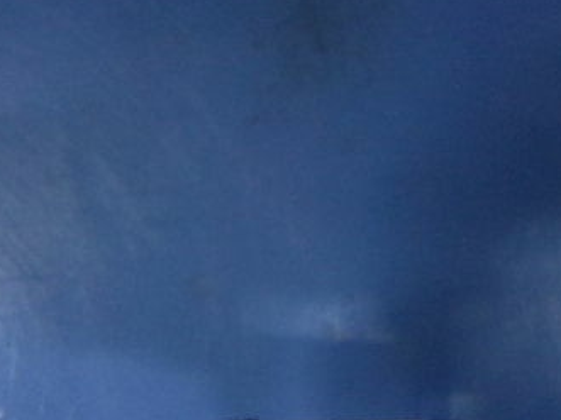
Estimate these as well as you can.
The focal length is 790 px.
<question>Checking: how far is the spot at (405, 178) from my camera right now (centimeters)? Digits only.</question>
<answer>16.1</answer>
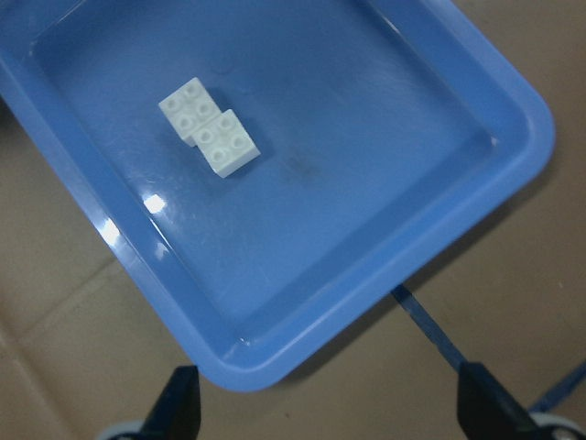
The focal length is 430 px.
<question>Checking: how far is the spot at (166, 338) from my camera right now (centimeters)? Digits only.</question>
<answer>29.4</answer>
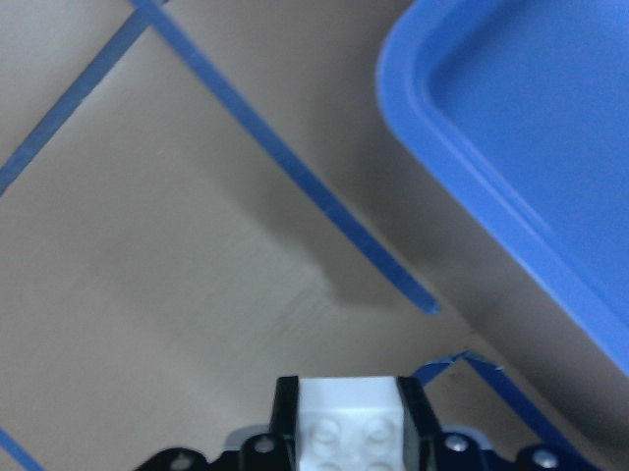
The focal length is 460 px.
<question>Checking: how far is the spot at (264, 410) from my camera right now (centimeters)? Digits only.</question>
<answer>26.2</answer>
